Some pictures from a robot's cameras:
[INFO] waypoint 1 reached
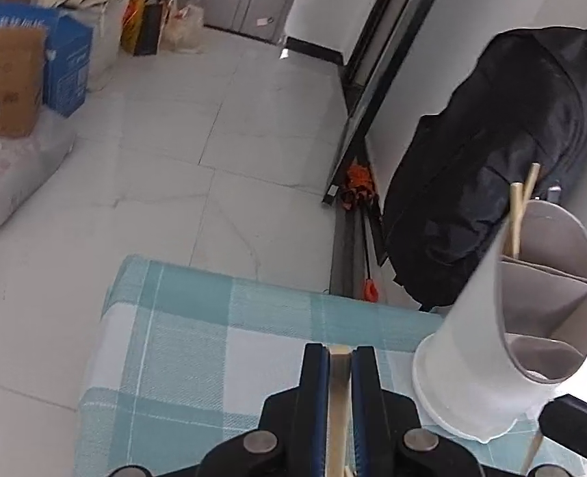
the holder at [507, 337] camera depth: 0.256 metres.
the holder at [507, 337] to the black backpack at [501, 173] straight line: 0.288 metres.
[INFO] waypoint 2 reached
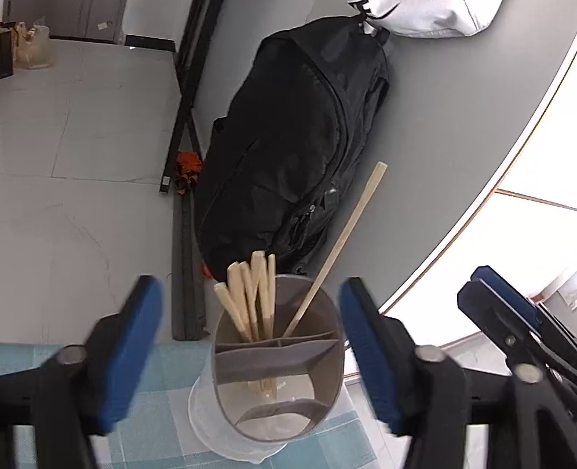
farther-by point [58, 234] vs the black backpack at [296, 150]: 0.421 metres.
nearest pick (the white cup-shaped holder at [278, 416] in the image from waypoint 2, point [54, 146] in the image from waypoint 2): The white cup-shaped holder at [278, 416] in the image from waypoint 2.
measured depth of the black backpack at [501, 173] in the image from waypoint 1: 0.475 metres.
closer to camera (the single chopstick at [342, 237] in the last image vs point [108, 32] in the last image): The single chopstick at [342, 237] in the last image.
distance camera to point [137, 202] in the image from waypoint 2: 1.049 metres.
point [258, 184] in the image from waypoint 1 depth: 1.218 metres.
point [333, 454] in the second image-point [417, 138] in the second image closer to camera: Point [333, 454] in the second image.
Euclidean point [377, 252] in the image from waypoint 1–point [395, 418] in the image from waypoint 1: 1.041 metres.
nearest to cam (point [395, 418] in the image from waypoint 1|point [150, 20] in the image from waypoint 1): Point [395, 418] in the image from waypoint 1.
